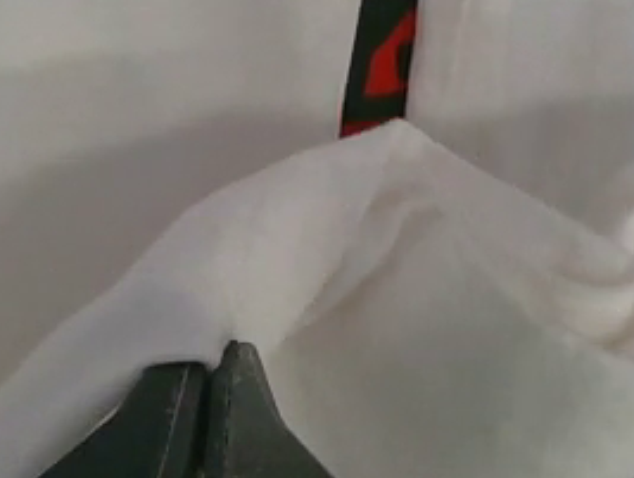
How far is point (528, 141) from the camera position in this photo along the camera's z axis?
251mm

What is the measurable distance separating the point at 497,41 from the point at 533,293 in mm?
76

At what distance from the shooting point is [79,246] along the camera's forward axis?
191 millimetres

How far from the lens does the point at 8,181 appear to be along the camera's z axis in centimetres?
17.9

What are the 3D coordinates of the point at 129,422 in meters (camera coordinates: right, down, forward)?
(-0.021, 0.021, 0.105)

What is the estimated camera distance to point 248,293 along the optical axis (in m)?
0.147

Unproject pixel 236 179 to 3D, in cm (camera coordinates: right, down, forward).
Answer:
(-1.8, -1.3, 20.5)

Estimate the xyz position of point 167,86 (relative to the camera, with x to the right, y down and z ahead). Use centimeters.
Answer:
(-3.1, -3.2, 18.9)

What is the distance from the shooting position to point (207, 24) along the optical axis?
0.621 ft

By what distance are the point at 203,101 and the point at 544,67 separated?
100mm

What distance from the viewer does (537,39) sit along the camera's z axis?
0.241 meters

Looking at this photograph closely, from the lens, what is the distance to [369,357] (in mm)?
193

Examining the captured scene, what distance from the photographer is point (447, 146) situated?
232mm

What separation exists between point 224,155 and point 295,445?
0.365 feet

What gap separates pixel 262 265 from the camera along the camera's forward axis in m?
0.151

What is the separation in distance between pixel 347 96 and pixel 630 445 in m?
0.096

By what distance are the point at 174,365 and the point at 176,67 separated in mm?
81
